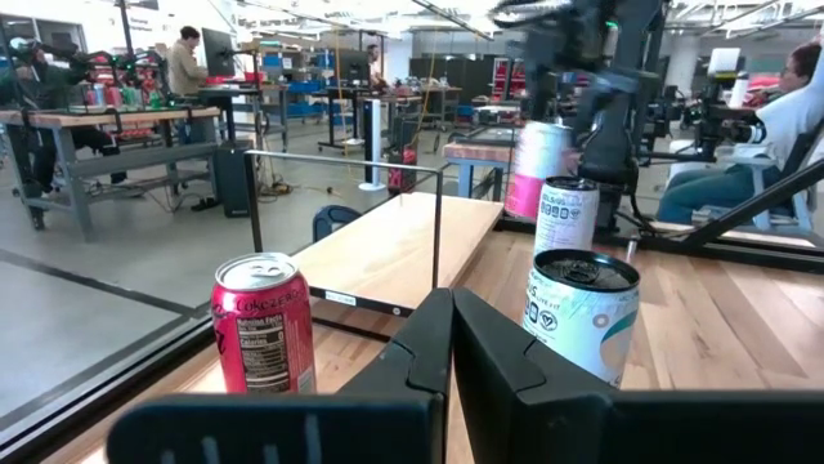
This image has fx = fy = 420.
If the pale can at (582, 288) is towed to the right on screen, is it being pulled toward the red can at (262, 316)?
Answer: no
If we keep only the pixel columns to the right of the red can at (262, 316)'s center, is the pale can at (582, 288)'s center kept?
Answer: yes
